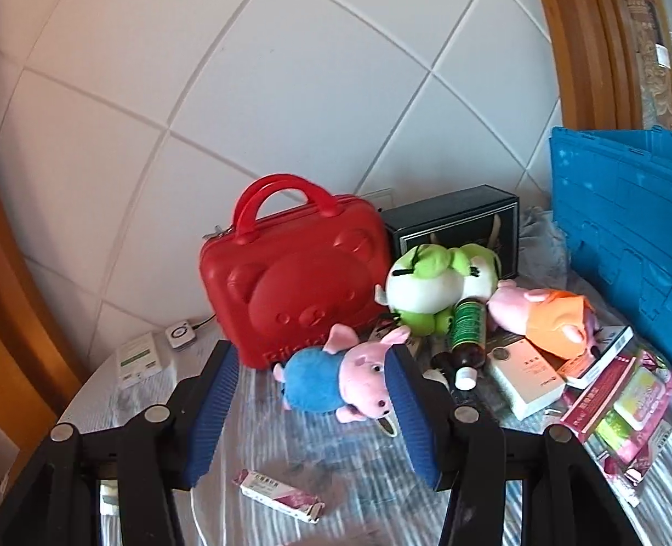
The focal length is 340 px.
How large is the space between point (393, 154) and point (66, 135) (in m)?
0.723

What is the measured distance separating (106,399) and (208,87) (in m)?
0.661

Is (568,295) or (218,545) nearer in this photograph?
(218,545)

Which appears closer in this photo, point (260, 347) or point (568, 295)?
point (568, 295)

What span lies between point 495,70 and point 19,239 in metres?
1.258

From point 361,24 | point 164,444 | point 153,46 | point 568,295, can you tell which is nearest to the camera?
point 164,444

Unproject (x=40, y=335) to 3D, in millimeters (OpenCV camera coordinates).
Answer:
(-651, 149, 525)

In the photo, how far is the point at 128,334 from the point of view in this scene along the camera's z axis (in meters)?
0.707

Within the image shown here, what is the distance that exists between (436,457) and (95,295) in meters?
0.818

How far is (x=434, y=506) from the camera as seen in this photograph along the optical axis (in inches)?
11.93

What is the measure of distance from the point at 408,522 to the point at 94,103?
858 mm

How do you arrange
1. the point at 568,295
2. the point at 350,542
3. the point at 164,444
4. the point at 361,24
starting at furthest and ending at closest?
the point at 361,24, the point at 568,295, the point at 350,542, the point at 164,444

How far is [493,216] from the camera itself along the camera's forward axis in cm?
55.9

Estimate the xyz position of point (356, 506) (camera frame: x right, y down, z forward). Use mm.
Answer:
(29, 273, 325)

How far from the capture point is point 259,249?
0.463 m

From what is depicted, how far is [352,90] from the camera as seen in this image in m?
0.634

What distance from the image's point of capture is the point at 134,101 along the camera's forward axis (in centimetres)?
51.1

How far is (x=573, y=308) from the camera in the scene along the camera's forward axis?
0.357 metres

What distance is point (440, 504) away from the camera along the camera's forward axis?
30.4 cm

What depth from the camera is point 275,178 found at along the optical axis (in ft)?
1.652

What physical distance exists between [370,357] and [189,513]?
322mm

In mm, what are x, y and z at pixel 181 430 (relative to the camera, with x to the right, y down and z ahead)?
(-37, 40, 71)
